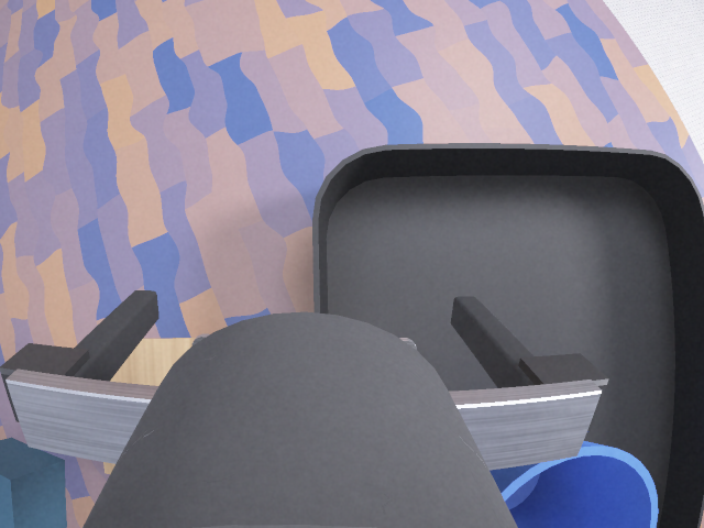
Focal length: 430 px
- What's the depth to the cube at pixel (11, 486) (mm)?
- 149 millimeters
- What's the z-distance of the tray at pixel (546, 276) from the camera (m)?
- 0.201 meters
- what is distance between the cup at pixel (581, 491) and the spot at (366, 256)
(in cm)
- 14.7 centimeters
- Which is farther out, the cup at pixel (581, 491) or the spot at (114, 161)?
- the spot at (114, 161)
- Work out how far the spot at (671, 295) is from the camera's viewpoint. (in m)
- 0.197 meters
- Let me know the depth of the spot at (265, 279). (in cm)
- 20.9 centimeters
